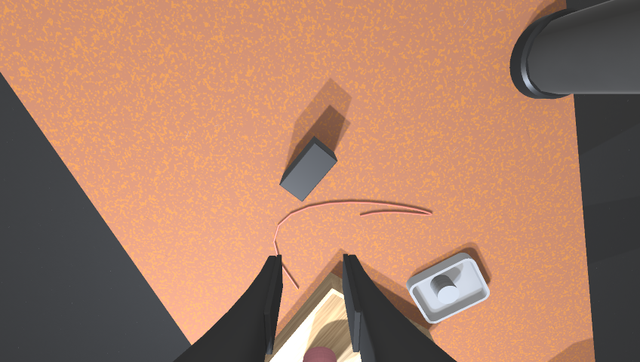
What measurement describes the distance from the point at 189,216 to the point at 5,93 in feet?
4.531

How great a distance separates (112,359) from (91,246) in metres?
0.726

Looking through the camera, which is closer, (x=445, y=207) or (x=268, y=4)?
(x=268, y=4)

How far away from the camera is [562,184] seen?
35.0cm

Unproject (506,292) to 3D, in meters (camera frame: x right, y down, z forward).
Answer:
(0.282, 0.168, 0.400)

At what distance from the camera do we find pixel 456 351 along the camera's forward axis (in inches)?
17.01

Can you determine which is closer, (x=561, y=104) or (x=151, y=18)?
(x=151, y=18)

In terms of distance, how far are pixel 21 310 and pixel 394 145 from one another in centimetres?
208.9

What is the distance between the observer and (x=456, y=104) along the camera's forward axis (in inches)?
12.41

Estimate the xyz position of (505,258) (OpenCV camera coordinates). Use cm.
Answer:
(26.7, 11.1, 38.2)

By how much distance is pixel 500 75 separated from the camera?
30.7 cm

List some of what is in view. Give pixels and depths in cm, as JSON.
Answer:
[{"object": "tray", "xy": [460, 276], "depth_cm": 38.5}, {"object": "block", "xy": [308, 169], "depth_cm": 28.3}, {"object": "cylinder", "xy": [444, 289], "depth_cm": 36.2}]

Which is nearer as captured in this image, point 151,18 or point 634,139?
point 151,18

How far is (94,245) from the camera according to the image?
128.8 cm

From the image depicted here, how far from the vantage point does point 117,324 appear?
1433 millimetres

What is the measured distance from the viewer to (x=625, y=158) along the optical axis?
1.245 meters

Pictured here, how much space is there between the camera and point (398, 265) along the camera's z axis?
14.93 inches

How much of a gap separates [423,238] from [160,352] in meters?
1.781
